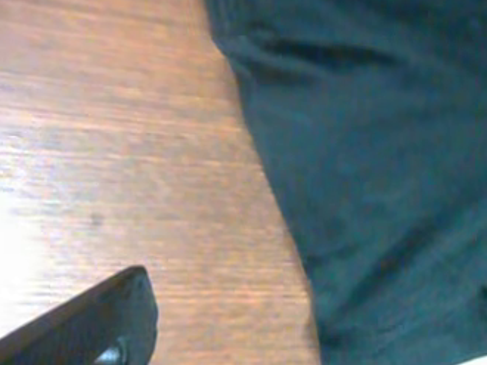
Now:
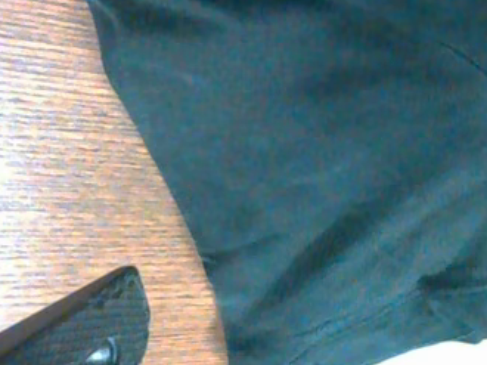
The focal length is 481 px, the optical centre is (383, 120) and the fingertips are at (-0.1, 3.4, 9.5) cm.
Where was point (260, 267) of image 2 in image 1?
[346, 271]
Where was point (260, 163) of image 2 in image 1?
[345, 183]
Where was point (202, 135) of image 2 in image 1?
[304, 161]
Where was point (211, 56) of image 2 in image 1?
[315, 102]
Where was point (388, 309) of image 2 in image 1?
[453, 314]
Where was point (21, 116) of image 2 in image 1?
[180, 148]
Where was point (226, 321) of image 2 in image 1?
[318, 318]
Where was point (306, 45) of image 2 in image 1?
[381, 91]
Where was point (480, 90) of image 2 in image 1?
out of view
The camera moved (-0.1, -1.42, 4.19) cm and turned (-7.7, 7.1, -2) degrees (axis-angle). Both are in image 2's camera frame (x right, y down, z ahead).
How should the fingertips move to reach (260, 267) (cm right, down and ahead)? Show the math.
Same point in image 1: (346, 271)
Lens distortion: small
Corrected for the turn = (346, 271) rotated by (7.7, -7.1, 2) degrees = (283, 202)
Shift in y = 202 − 267 = -65 px
Pixels from centre = 202 − 120 = 82 px
Depth = (focal length × move down − pixels from centre × move ahead) / shift = (481 × (-1.42) − 82 × 4.19) / (-65) = (-683.02 − 343.58) / (-65) = -1026.6 / (-65) = 15.8 cm
Right of the camera = (x − centre x) × depth / focal length = (260 − 383) × 15.8 / 481 = -4.0 cm
Down from the camera = (y − centre y) × depth / focal length = (267 − 120) × 15.8 / 481 = 4.8 cm
Offset = (right, down, depth) − fingertips = (-4.0, 4.8, 15.8) − (-0.1, 3.4, 9.5) = (-3.9, 1.4, 6.3) cm
Is that point where the fingertips would close? no
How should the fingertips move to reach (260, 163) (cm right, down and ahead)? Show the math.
Same point in image 1: (345, 183)
Lens distortion: small
Corrected for the turn = (345, 183) rotated by (7.7, -7.1, 2) degrees = (284, 116)
Shift in y = 116 − 163 = -47 px
Pixels from centre = 116 − 120 = -4 px
Depth = (focal length × move down − pixels from centre × move ahead) / shift = (481 × (-1.42) − (-4) × 4.19) / (-47) = (-683.02 − (-16.76)) / (-47) = -666.26 / (-47) = 14.2 cm
Right of the camera = (x − centre x) × depth / focal length = (260 − 383) × 14.2 / 481 = -3.6 cm
Down from the camera = (y − centre y) × depth / focal length = (163 − 120) × 14.2 / 481 = 1.3 cm
Offset = (right, down, depth) − fingertips = (-3.6, 1.3, 14.2) − (-0.1, 3.4, 9.5) = (-3.5, -2.1, 4.7) cm
Is that point where the fingertips would close? no
